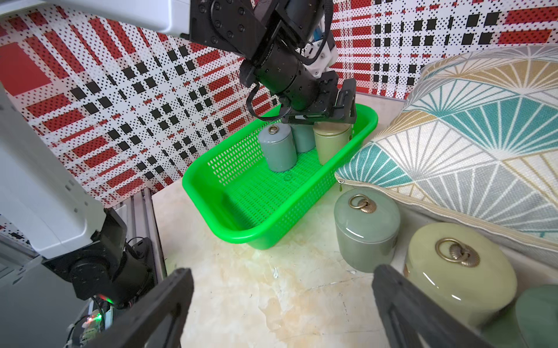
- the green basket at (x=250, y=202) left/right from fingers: 6.6 centimetres left.
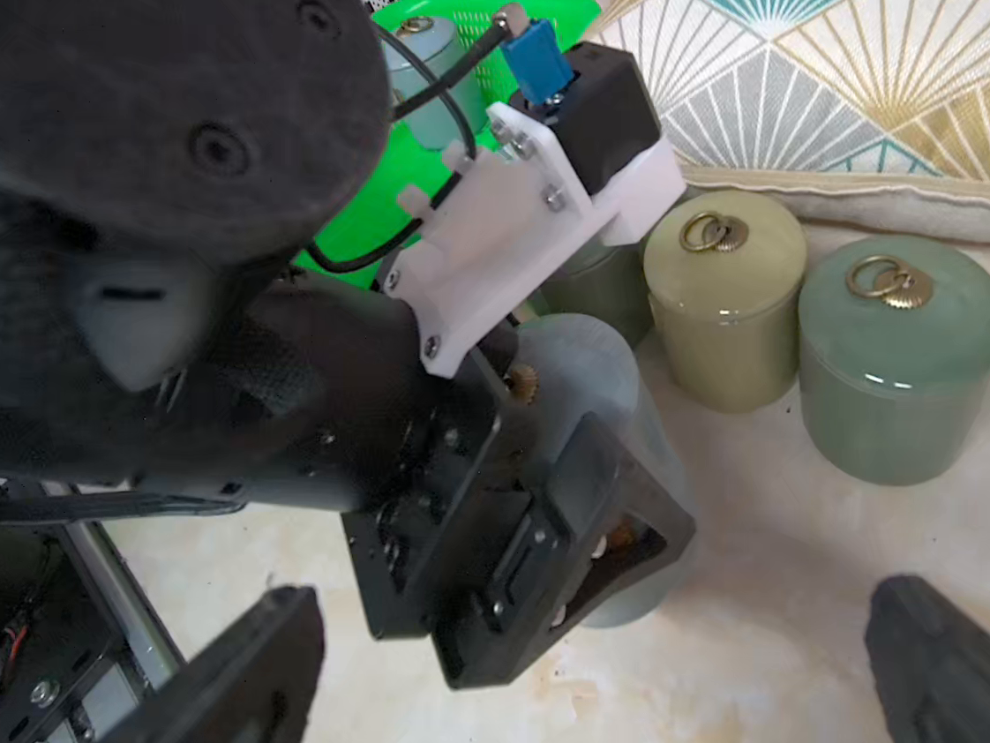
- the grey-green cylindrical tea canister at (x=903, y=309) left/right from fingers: 12.9 centimetres right.
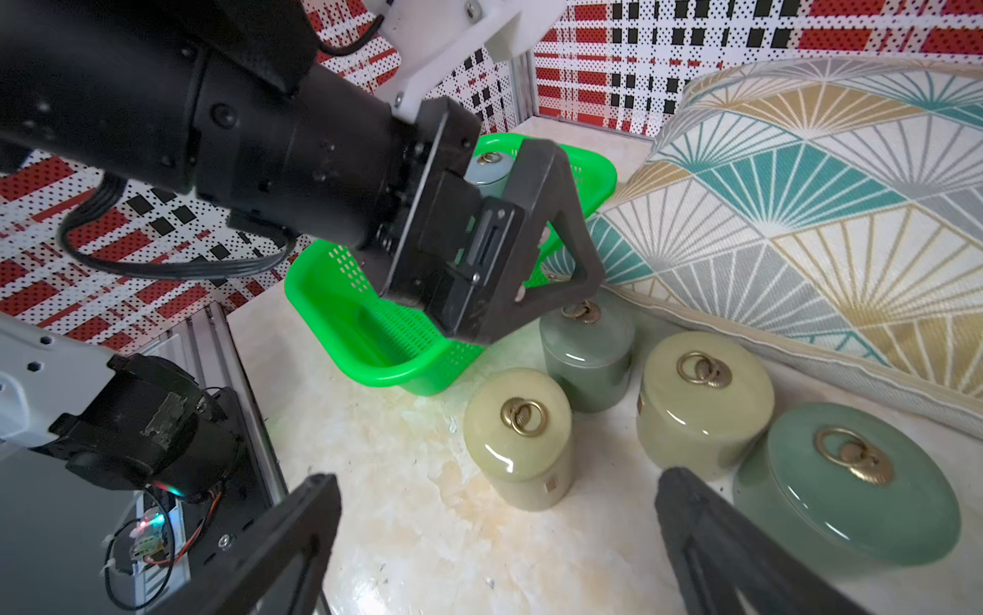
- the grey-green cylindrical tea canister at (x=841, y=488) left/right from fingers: 18.7 centimetres right.
